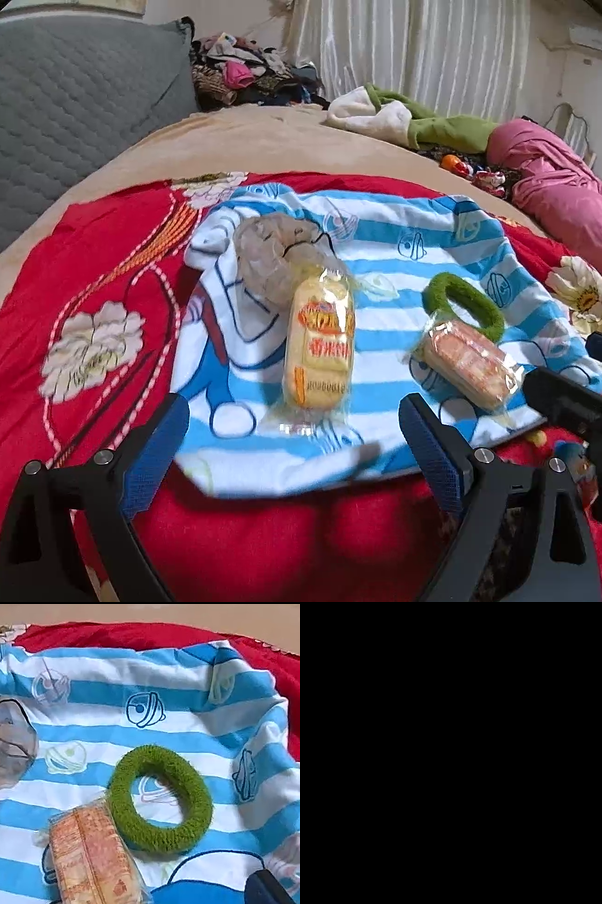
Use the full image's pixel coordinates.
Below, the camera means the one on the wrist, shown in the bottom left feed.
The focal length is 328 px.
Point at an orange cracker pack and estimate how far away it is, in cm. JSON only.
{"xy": [95, 872], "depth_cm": 16.2}
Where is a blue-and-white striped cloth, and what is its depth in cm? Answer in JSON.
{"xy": [162, 676], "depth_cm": 26.7}
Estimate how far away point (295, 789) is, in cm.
17.4
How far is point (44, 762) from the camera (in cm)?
26.0
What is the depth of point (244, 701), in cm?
23.5
